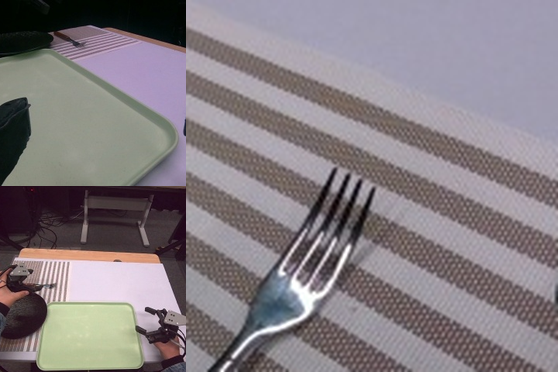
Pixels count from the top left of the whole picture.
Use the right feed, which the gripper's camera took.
Q: Looking at this photo, what's the depth of the fork located at column 284, row 303?
1. 0.141 m 2. 0.206 m 3. 0.302 m 4. 0.441 m
A: 2
Q: The spot at pixel column 535, row 230 — depth?
1. 0.125 m 2. 0.381 m 3. 0.218 m
A: 3
Q: What distance separates the spot at pixel column 290, row 270 from the camera?
1. 0.306 m 2. 0.214 m 3. 0.150 m
A: 2
Q: Estimate how far from the lens the spot at pixel column 316, row 133 is.
1. 0.252 m 2. 2.581 m 3. 1.188 m 4. 0.547 m
A: 1
